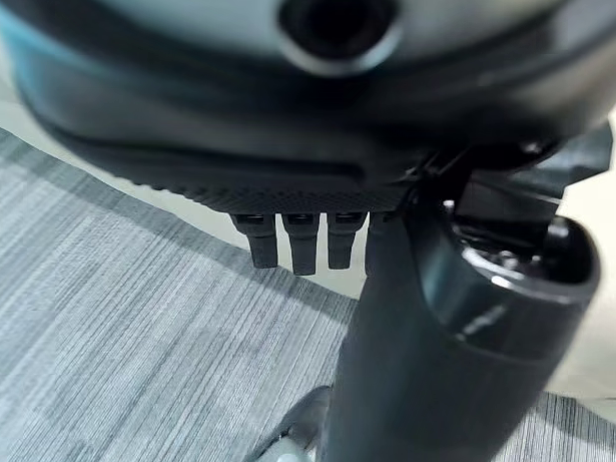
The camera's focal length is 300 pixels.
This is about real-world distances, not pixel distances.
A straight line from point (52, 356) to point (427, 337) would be 72.8 centimeters long.
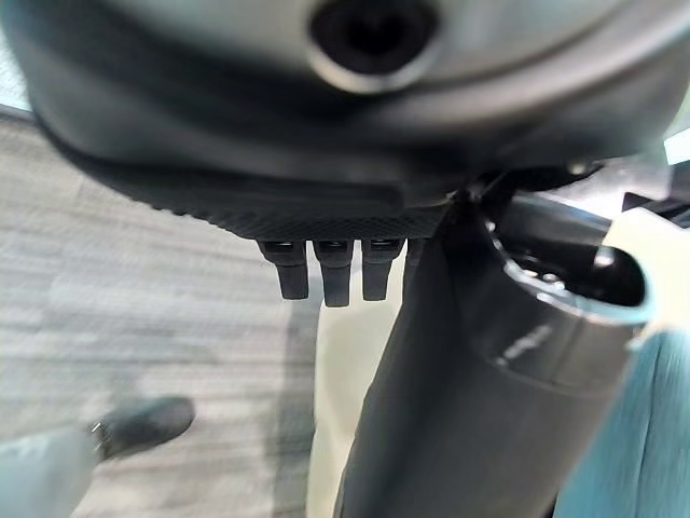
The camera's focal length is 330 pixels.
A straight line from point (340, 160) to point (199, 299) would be 59.6 centimeters long.
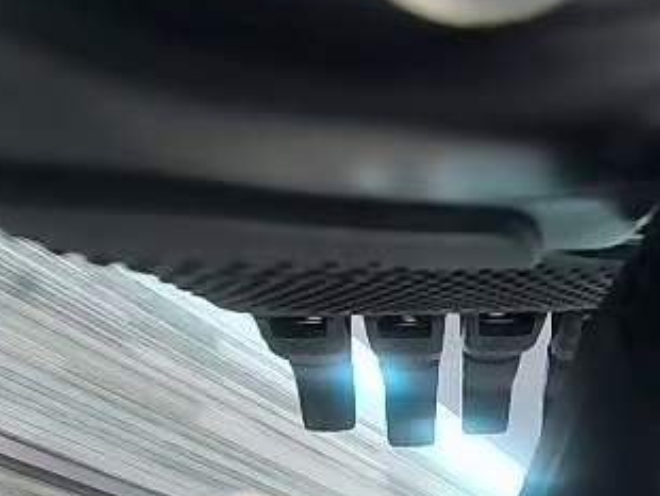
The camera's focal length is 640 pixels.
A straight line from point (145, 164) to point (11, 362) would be 69.0 centimeters long.
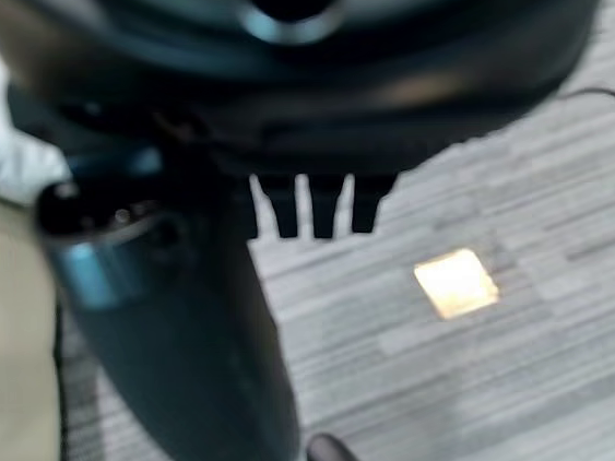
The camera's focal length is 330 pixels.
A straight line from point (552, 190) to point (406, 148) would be 80.7 centimeters long.
